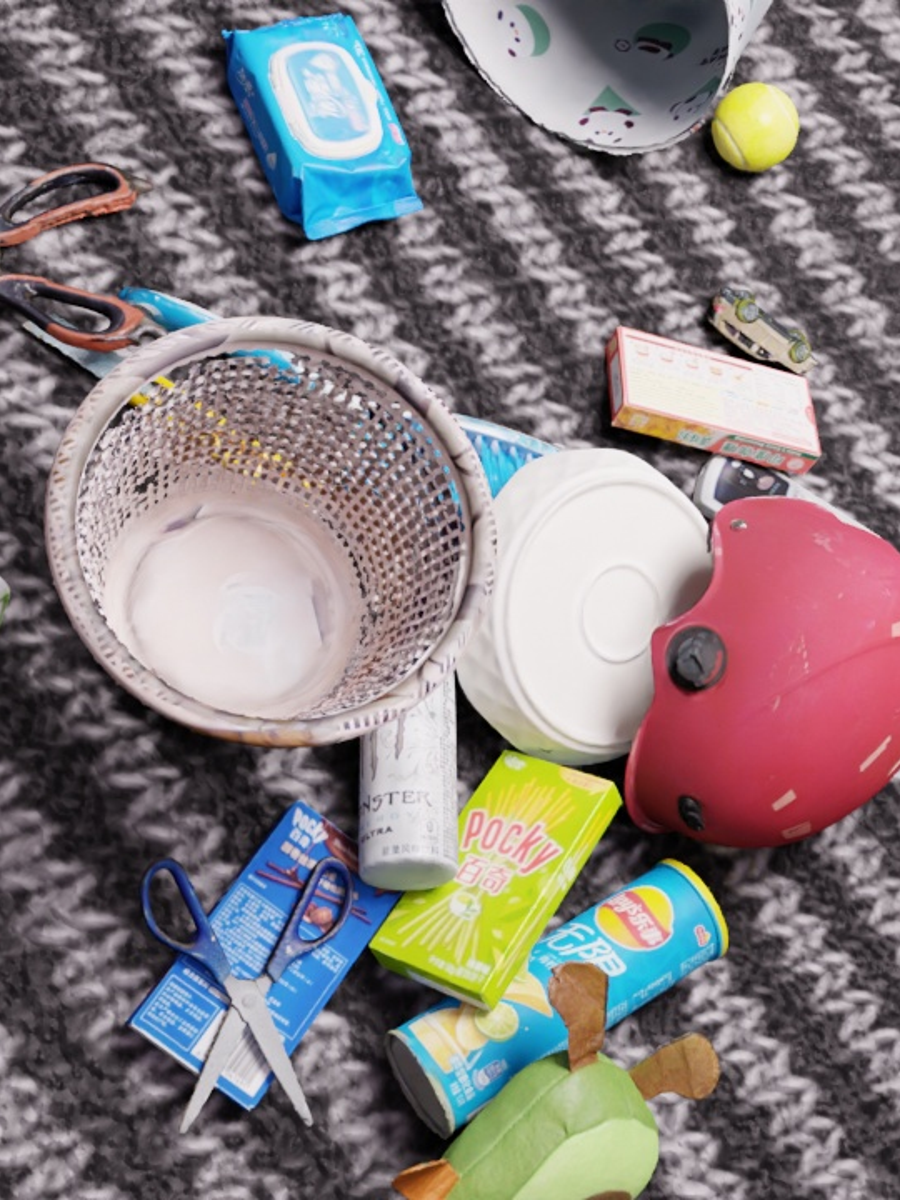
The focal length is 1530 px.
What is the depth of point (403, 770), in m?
0.890
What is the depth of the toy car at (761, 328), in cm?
113.6
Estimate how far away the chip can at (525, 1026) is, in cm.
92.8
